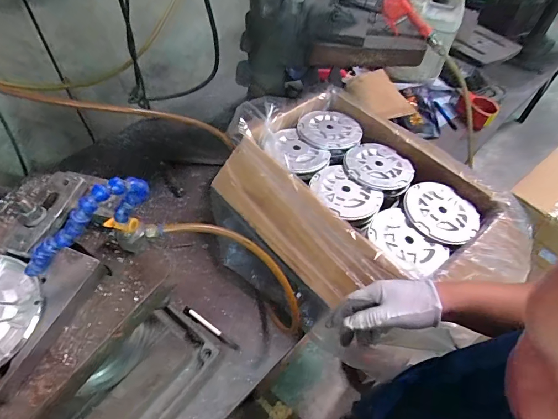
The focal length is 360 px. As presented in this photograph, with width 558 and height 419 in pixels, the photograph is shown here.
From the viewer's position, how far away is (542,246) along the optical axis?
0.890 metres

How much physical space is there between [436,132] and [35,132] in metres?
1.158

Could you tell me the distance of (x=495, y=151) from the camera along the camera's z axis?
1843 millimetres

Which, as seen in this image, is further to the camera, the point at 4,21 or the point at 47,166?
the point at 47,166

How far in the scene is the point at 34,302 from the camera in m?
0.367

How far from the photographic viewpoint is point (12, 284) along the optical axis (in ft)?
1.244

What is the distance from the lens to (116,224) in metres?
0.408

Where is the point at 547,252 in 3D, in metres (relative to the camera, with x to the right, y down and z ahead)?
(0.686, 0.111, 0.906)

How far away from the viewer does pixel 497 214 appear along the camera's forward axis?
0.616m

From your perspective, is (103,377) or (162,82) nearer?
(103,377)

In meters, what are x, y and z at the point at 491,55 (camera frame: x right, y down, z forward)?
(0.775, -0.561, 1.302)

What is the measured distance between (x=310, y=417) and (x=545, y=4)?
183.5 centimetres

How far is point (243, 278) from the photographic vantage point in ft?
2.422

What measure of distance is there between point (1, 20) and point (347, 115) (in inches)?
33.05

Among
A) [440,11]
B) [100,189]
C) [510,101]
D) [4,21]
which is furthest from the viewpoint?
[510,101]

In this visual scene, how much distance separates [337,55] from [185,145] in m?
0.495

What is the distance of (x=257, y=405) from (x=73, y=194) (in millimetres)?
883

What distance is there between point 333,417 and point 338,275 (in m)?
0.826

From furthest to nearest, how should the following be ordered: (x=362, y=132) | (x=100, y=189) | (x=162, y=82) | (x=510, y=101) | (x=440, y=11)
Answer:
(x=510, y=101)
(x=162, y=82)
(x=440, y=11)
(x=362, y=132)
(x=100, y=189)

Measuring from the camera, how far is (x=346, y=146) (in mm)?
734

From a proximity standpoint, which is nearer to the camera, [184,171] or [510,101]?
[184,171]

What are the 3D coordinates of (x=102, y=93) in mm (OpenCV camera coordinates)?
(-544, -358, 1101)

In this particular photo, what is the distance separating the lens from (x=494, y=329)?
429 mm
